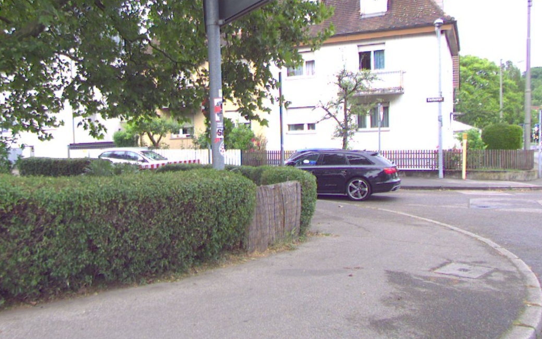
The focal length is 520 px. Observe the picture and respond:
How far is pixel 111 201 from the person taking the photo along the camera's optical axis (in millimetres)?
4625

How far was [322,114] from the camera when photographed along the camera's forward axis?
2440cm

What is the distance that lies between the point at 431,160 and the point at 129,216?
23.6 m

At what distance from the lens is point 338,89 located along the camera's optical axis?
27873 millimetres

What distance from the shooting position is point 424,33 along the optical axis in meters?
26.4

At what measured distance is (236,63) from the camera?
9904 mm

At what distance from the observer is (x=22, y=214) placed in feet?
13.1

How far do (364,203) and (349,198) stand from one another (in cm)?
115

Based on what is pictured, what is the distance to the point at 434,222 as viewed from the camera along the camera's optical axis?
1051 centimetres

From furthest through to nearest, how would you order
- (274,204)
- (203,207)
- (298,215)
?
(298,215) > (274,204) > (203,207)

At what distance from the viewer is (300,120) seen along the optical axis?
1133 inches

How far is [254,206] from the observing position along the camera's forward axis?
6402mm

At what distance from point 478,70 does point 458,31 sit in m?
52.2

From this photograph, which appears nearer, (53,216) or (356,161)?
(53,216)

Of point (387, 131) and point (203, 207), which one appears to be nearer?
point (203, 207)

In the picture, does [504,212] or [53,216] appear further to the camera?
[504,212]

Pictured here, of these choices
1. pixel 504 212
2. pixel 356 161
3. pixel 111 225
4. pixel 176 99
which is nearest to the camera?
pixel 111 225

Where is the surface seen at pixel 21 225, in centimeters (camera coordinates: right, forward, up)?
(-198, 388, -43)

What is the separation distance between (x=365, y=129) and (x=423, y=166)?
322 centimetres

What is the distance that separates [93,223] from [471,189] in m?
17.3

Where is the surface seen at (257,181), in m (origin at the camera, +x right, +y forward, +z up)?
(-0.19, 7.05, -0.16)

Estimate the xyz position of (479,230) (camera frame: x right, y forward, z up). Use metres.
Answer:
(3.86, 10.75, -1.09)

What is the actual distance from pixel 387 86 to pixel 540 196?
10.2 metres
